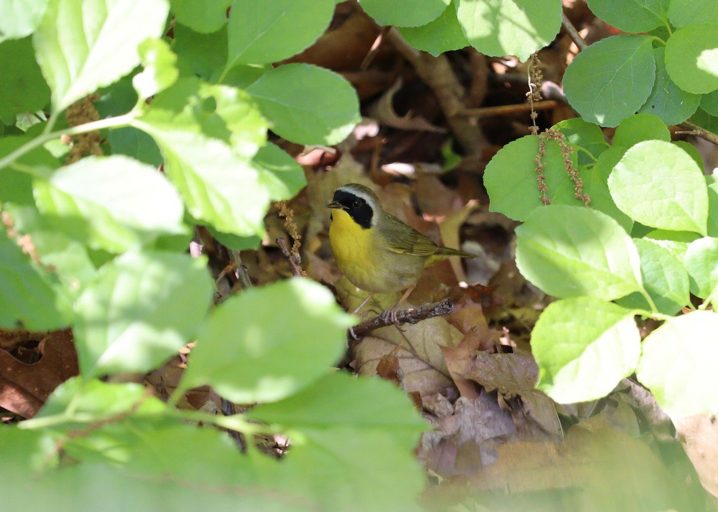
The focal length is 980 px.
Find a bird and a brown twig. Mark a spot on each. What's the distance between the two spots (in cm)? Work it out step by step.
Bird: pixel (378, 245), depth ≈ 75.2 cm
Brown twig: pixel (442, 91), depth ≈ 76.0 cm
Offset in the image plane ≈ 12.9 cm
Depth offset = 76.0 - 75.2 = 0.8 cm
Total distance = √(offset in the image plane² + depth offset²) = √(12.9² + 0.8²) = 12.9 cm
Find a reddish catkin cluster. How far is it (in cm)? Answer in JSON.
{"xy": [566, 165], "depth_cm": 50.6}
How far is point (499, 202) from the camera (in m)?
0.506
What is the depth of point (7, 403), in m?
0.522
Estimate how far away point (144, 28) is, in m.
0.388
